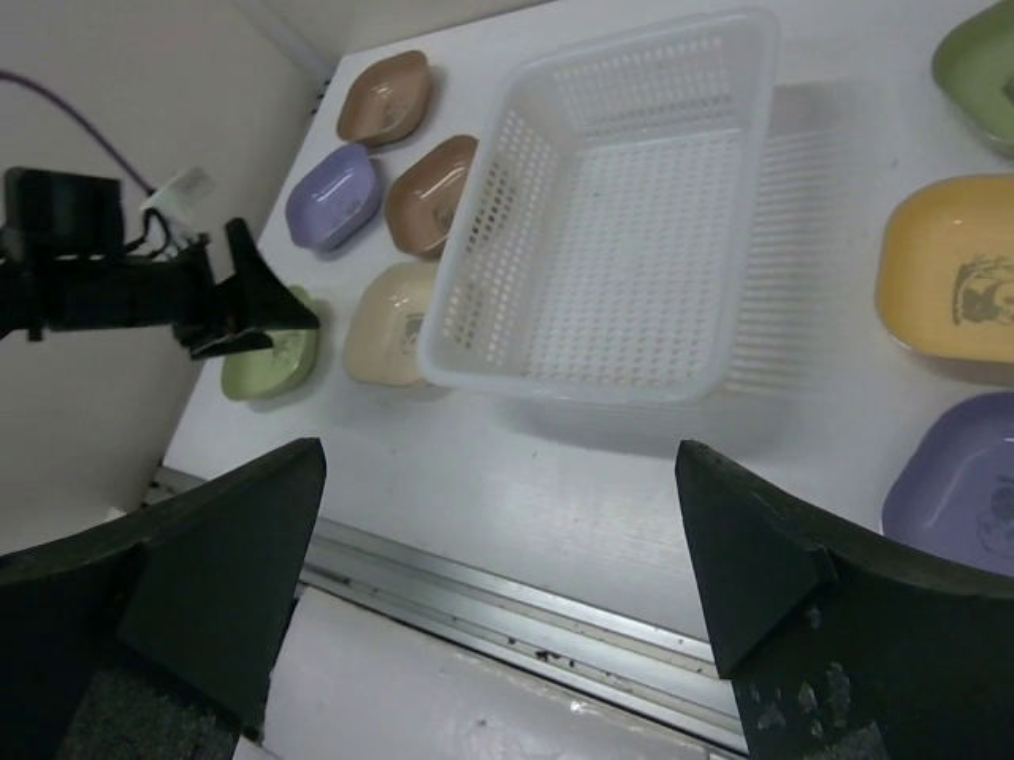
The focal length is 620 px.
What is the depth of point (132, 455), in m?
0.853
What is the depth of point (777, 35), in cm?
48.3
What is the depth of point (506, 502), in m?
0.560
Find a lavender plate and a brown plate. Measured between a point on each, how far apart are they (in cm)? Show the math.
Lavender plate: pixel (336, 198), depth ≈ 86.1 cm
Brown plate: pixel (423, 197), depth ≈ 76.7 cm
Difference in the image plane ≈ 13.8 cm
Depth difference = 86.1 − 76.7 = 9.4 cm
Distance = √(difference in the image plane² + depth difference²) = √(13.8² + 9.4²) = 16.7 cm
